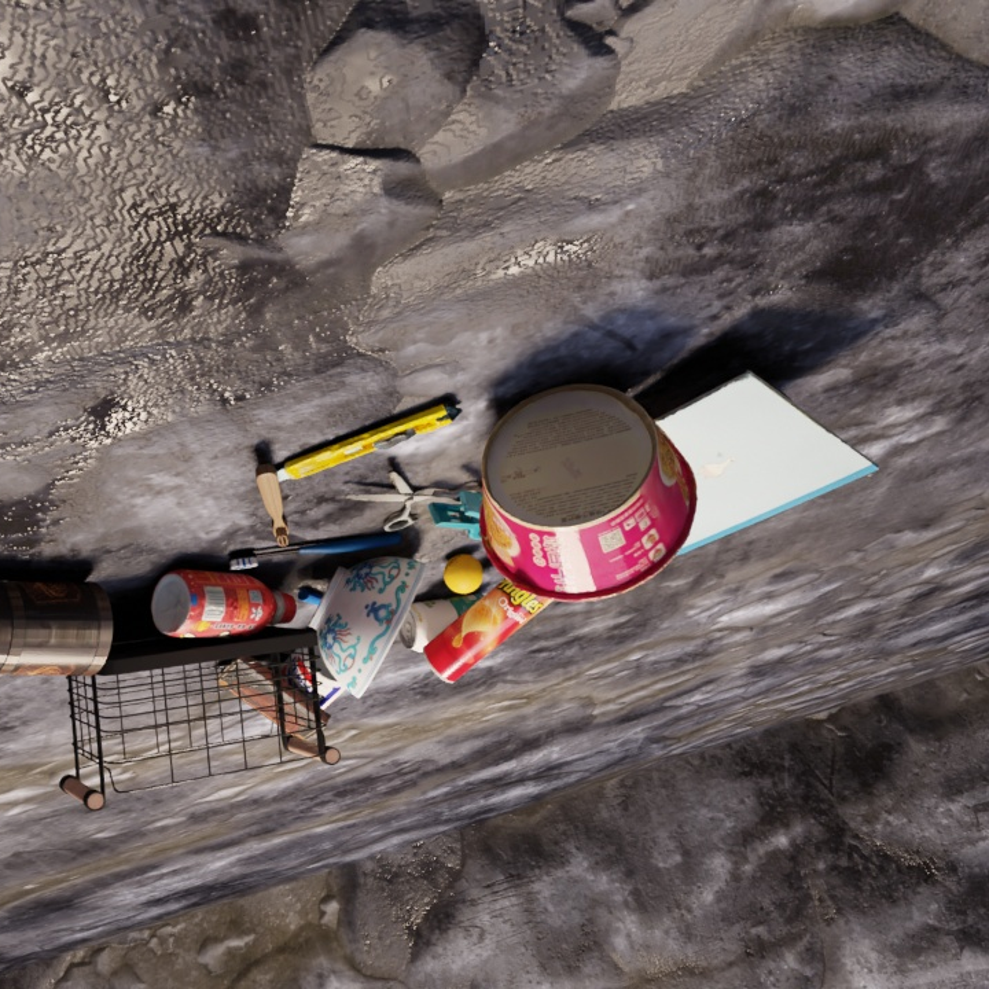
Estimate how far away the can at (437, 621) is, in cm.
139.7
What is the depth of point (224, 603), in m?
1.116
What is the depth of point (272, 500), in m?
1.014
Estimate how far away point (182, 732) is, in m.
1.122
